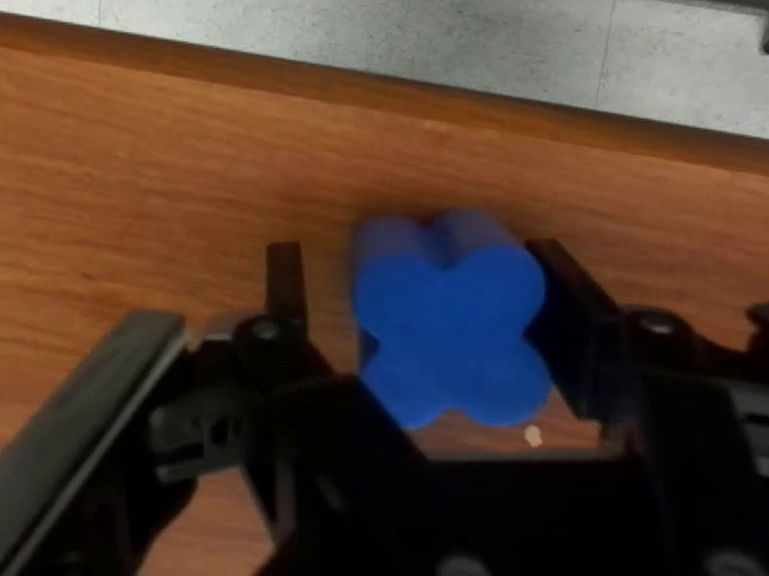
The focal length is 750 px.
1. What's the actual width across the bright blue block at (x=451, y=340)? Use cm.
3.6 cm
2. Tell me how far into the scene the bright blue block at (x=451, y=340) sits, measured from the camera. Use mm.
149 mm
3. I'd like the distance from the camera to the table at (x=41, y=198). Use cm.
18.9 cm
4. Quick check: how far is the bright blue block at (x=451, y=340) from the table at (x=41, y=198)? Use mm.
106 mm
